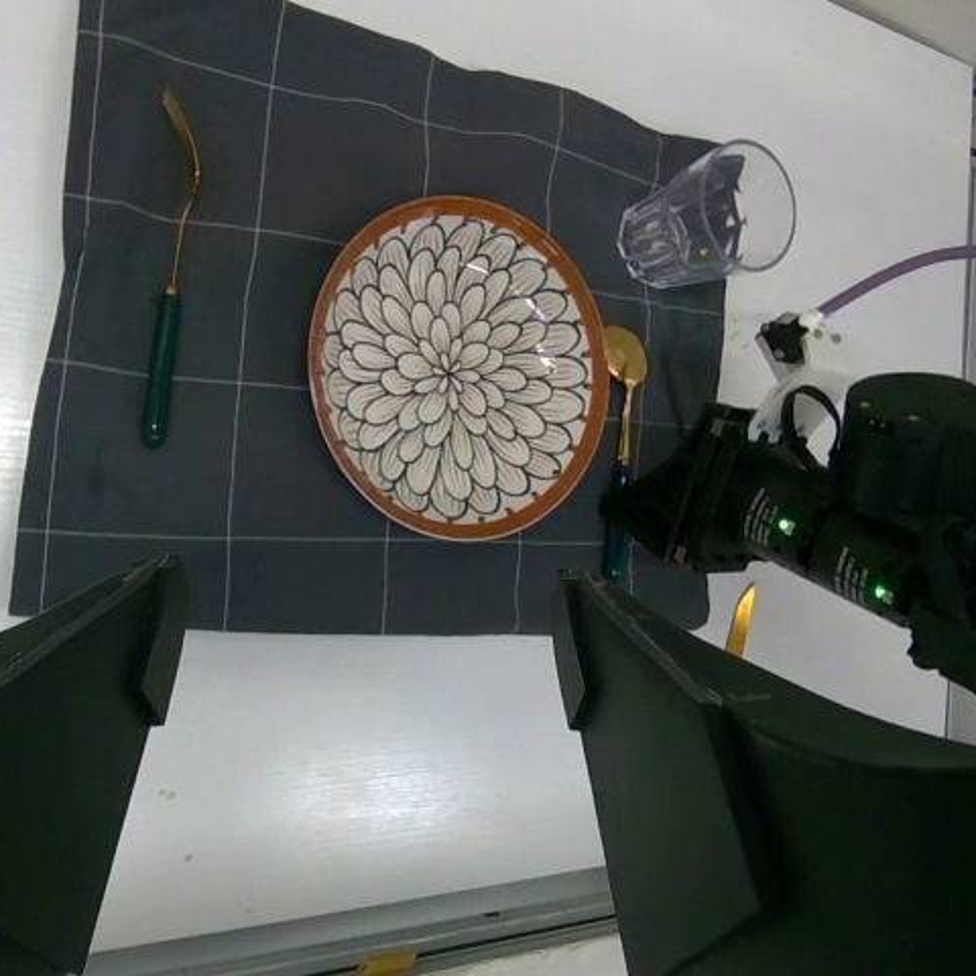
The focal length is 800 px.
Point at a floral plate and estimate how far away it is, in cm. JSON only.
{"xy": [458, 375], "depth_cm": 51.0}
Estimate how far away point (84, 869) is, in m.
0.111
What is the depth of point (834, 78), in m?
0.666
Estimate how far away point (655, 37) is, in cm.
58.2
